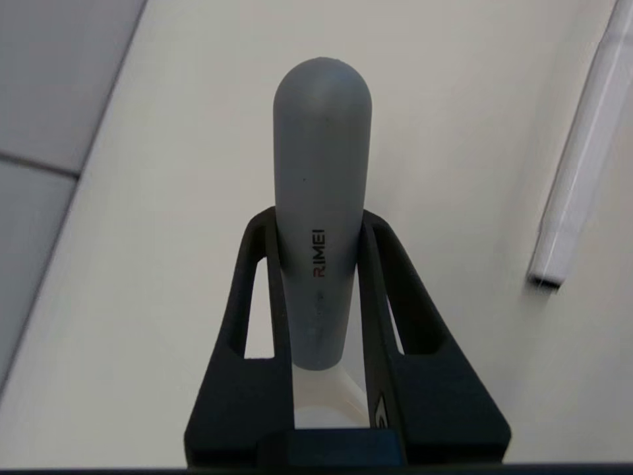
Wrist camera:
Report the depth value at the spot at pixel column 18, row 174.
Roughly 21.7 cm.
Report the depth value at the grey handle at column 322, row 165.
Roughly 9.9 cm.
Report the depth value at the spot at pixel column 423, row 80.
Roughly 22.8 cm.
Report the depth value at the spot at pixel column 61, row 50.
Roughly 21.5 cm.
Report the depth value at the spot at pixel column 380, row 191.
Roughly 23.0 cm.
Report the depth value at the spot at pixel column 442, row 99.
Roughly 22.6 cm.
